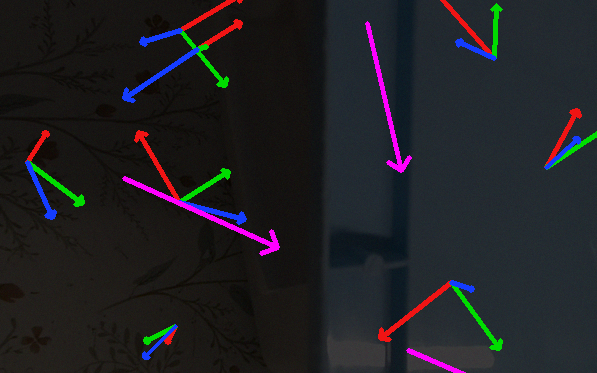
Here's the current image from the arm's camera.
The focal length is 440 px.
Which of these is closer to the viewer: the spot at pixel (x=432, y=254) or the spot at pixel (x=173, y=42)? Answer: The spot at pixel (x=432, y=254)
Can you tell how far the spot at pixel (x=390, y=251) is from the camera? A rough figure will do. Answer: 98 mm
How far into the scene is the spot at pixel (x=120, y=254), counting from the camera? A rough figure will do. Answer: 259 mm
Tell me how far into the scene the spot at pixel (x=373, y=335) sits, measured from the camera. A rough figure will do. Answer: 97 mm
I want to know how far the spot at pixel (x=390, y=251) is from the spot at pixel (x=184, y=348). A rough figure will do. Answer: 198 mm
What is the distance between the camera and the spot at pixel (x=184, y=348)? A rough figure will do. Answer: 258 mm
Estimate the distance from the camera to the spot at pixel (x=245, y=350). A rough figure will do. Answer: 273 mm
